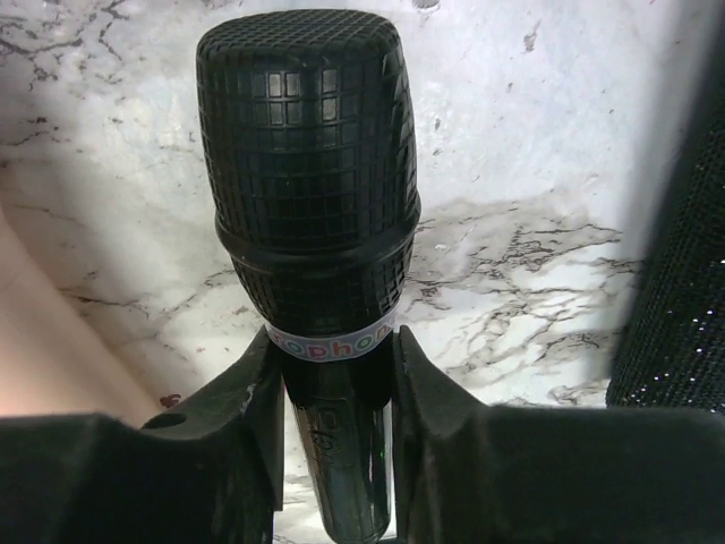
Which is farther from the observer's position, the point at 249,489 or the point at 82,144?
the point at 82,144

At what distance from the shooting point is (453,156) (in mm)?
124

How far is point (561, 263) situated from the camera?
0.503 ft

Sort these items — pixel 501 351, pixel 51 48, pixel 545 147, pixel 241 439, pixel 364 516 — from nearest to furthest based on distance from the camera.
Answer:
1. pixel 241 439
2. pixel 51 48
3. pixel 545 147
4. pixel 364 516
5. pixel 501 351

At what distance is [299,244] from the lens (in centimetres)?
8.1

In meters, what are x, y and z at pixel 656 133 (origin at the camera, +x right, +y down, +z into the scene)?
(0.085, -0.042, 0.128)

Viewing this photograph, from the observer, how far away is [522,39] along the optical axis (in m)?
0.11

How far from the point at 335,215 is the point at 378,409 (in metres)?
0.07

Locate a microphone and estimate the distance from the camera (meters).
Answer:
[308,170], 0.074 meters

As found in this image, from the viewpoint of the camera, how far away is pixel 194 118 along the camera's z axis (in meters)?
0.11

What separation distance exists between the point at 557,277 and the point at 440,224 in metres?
0.05

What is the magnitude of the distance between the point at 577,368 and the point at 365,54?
169 millimetres

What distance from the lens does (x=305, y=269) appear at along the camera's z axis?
84 millimetres

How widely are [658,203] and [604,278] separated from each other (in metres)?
0.03

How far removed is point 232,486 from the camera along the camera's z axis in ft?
0.20

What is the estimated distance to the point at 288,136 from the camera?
71 millimetres

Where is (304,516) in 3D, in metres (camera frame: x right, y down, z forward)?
(-0.032, 0.125, 0.229)

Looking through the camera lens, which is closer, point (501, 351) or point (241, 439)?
point (241, 439)
